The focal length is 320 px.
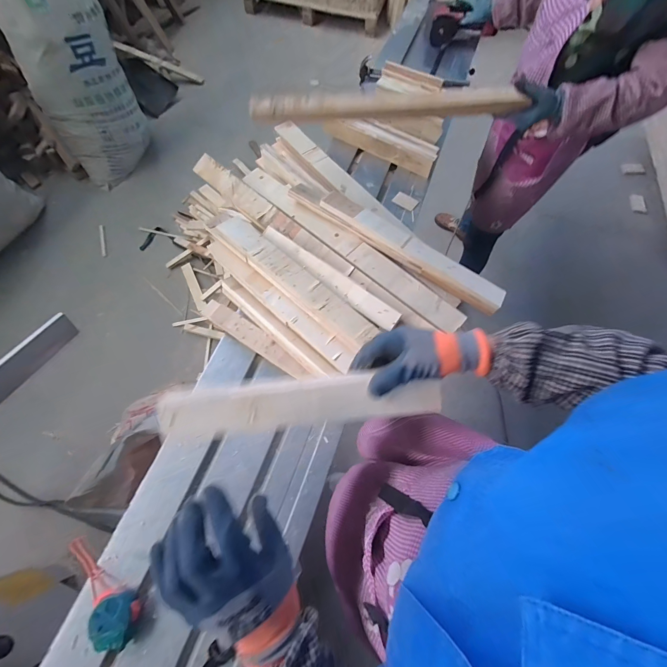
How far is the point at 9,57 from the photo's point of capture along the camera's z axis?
5.693 feet

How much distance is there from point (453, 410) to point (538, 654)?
100.7 centimetres

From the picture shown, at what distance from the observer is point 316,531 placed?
566 mm

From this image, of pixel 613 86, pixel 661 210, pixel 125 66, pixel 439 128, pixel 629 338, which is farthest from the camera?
pixel 125 66

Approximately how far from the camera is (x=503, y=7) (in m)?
0.977

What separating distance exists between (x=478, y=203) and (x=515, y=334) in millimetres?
1021

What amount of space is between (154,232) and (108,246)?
260 millimetres

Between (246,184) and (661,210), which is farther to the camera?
(661,210)

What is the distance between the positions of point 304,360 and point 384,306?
18.0 centimetres

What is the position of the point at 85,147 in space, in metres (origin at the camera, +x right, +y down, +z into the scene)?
(-1.369, -1.027, 1.755)

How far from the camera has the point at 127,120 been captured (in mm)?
1774

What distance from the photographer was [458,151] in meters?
1.519

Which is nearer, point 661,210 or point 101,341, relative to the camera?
point 101,341

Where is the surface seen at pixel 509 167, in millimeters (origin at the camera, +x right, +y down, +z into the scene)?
(560, -528, 1010)

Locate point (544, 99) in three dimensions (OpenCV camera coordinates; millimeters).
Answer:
(450, -499, 679)

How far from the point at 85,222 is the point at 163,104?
3.420 ft

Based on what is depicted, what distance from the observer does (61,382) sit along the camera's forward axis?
4.529 feet

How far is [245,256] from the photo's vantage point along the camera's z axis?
0.629 m

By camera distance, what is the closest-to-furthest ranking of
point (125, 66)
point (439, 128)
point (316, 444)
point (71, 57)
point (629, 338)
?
1. point (629, 338)
2. point (316, 444)
3. point (439, 128)
4. point (71, 57)
5. point (125, 66)

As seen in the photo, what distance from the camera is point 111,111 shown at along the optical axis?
1.702 meters

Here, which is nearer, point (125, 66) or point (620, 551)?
point (620, 551)

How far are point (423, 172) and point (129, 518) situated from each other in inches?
40.29

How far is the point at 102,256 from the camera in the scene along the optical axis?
1.709 m
